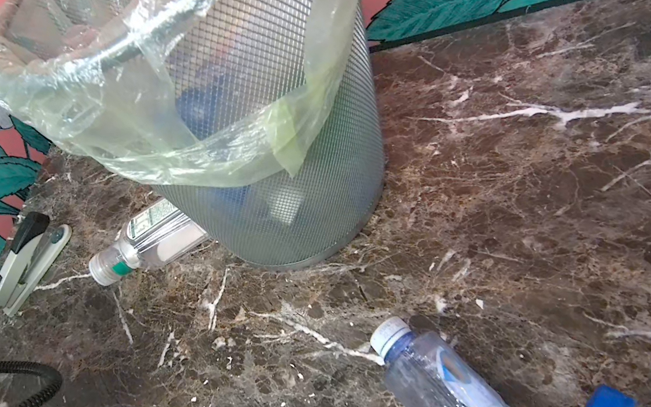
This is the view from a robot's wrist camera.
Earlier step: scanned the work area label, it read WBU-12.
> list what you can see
A lined mesh bin, two plastic bottles, a white-and-black stapler-like item, a black coiled cord and a partly visible blue object on a brown marble-look surface.
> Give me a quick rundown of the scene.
A mesh bin with a translucent liner stands on a brown marble-patterned surface with white veins. Two clear plastic bottles lie on the surface, one by the bin's base and one nearer the camera. A stapler-like item sits at the left, a black coiled cord is in the lower left, and a leafy pink-and-green pattern shows behind.
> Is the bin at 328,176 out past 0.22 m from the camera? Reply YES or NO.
YES
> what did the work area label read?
WBU-12
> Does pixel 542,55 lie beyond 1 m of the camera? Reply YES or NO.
NO
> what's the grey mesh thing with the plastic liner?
A wire mesh trash bin
